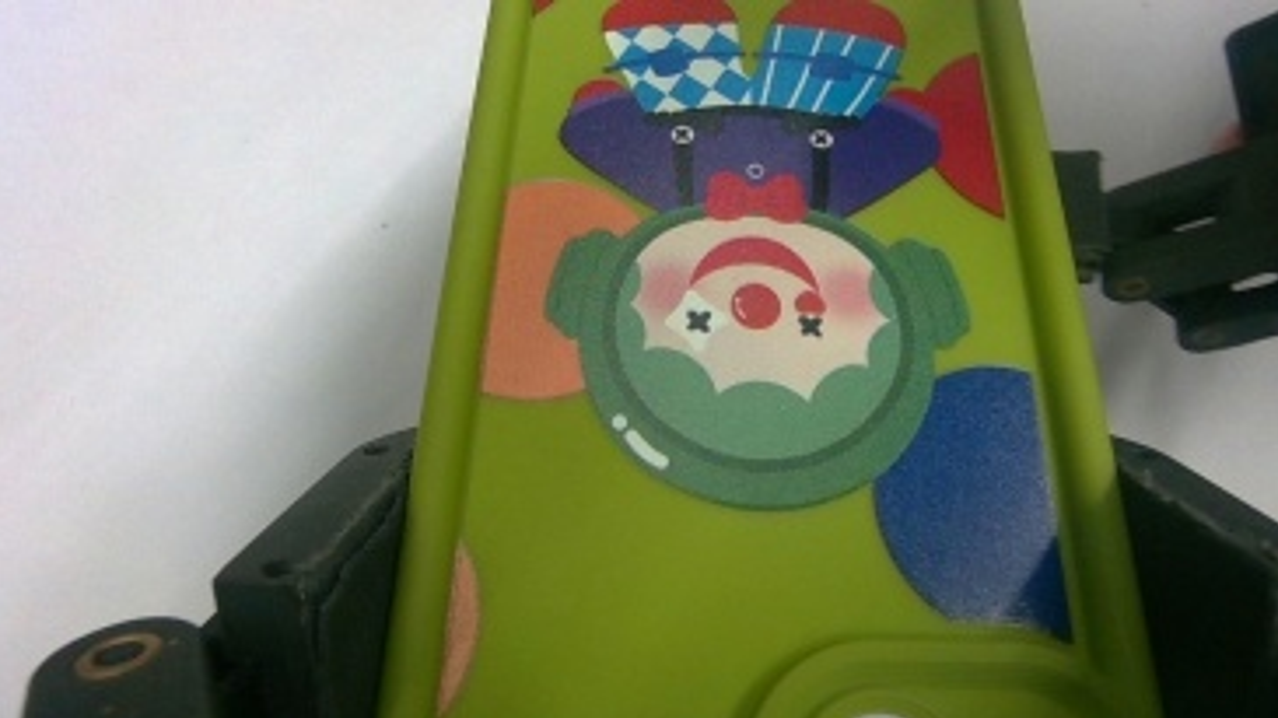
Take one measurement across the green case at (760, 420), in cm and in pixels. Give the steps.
Actual size ~ 6.9 cm
Edge pixels: (425, 420), (1101, 420)
Size in pixels = 1101 - 425 = 676 px
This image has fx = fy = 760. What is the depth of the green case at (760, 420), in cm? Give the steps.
Depth = focal length * actual size / size in pixels = 760 * 6.9 / 676 = 7.8 cm
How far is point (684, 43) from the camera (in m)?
0.093
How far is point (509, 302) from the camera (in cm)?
8.2
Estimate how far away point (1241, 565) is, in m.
0.063
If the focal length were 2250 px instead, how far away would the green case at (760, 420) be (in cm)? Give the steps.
Depth = focal length * actual size / size in pixels = 2250 * 6.9 / 676 = 23.0 cm
